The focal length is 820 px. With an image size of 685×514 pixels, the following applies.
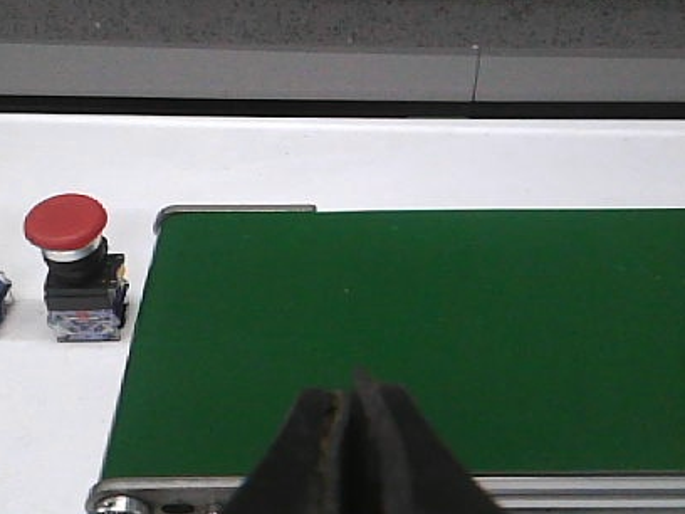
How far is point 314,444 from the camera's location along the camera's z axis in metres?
0.099

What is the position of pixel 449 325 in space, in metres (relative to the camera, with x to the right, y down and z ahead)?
(0.046, 0.029, 0.354)

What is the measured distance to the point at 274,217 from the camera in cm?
40.6

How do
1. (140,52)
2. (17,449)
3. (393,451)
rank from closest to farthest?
1. (393,451)
2. (17,449)
3. (140,52)

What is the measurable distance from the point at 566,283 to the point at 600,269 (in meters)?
0.019

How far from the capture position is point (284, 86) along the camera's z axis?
585 millimetres

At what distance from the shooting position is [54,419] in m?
0.401

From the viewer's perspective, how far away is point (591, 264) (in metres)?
0.381

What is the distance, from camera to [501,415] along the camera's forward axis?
0.319 m

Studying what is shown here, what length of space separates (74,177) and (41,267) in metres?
0.083

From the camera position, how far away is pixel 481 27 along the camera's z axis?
543mm

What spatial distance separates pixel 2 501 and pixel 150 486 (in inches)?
4.45

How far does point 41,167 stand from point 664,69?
16.80 inches

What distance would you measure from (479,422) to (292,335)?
8.7 cm

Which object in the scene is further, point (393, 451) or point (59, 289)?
point (59, 289)

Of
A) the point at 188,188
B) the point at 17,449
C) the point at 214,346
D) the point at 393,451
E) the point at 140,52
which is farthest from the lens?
the point at 140,52

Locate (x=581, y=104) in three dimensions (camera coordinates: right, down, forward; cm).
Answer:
(17.2, -10.9, 59.2)

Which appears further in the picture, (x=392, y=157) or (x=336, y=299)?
(x=392, y=157)

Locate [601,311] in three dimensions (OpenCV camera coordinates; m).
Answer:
(0.113, 0.024, 0.359)

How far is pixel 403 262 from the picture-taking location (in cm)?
38.3

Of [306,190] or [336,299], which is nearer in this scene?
[336,299]

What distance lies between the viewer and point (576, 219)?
1.326 feet

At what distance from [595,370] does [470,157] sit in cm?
25.0
